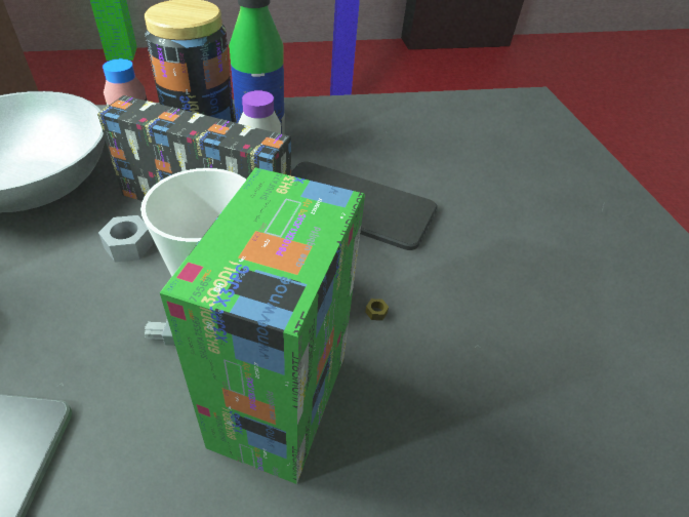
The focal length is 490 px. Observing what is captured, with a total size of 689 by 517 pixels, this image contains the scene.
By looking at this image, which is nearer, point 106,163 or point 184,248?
point 184,248

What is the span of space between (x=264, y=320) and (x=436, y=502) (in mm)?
190

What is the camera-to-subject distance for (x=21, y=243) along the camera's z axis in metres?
0.439

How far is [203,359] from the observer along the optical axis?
23.8 centimetres

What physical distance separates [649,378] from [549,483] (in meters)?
0.129

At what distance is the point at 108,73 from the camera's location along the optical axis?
49.6 centimetres

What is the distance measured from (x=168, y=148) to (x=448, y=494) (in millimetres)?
350

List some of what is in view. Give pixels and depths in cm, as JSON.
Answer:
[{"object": "box", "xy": [267, 317], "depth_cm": 20.3}, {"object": "jar", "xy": [190, 57], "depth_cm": 49.9}, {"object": "nut", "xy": [378, 305], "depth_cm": 41.5}, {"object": "bowl", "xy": [7, 151], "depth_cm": 51.7}]

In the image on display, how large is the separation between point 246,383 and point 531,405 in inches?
8.88

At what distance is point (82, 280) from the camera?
1.357ft

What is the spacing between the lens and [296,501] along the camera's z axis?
12.01 inches

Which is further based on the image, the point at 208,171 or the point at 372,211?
the point at 372,211

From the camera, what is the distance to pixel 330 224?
0.811 ft

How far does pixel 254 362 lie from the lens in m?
0.224

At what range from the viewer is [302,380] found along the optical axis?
23.4 centimetres

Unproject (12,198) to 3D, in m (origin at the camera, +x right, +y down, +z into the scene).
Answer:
(-0.293, -0.053, 0.414)

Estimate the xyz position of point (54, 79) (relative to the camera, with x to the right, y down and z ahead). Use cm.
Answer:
(-145.5, -89.9, 237.6)
